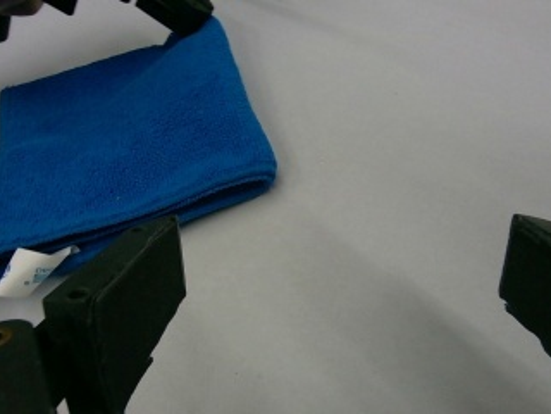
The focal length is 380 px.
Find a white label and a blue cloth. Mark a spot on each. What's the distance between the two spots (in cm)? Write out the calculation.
White label: pixel (30, 268), depth ≈ 16.4 cm
Blue cloth: pixel (114, 147), depth ≈ 20.2 cm
Offset across the image ≈ 6.2 cm
Depth offset = 20.2 - 16.4 = 3.8 cm
Total distance = sqrt(offset across the image^2 + depth offset^2) = sqrt(6.2^2 + 3.8^2) = 7.3 cm
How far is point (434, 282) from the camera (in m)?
0.142
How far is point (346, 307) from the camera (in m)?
0.143
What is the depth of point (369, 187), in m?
0.173
